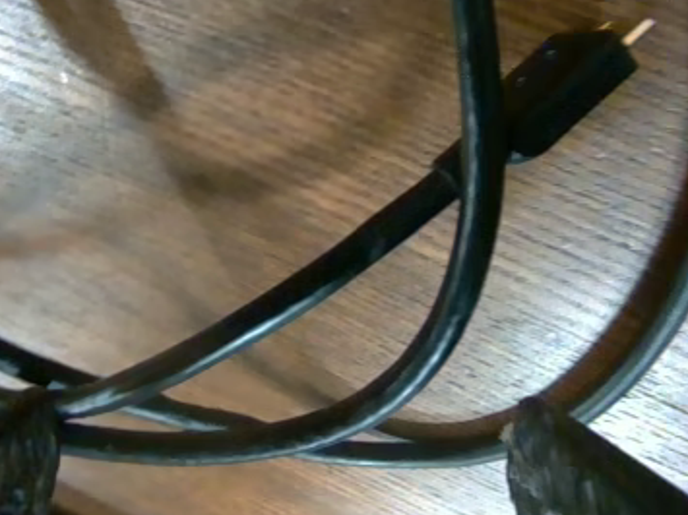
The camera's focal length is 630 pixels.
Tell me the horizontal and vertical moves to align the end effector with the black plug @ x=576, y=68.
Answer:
0.039 metres to the right; 0.051 metres up
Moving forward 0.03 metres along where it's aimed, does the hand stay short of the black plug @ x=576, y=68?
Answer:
no
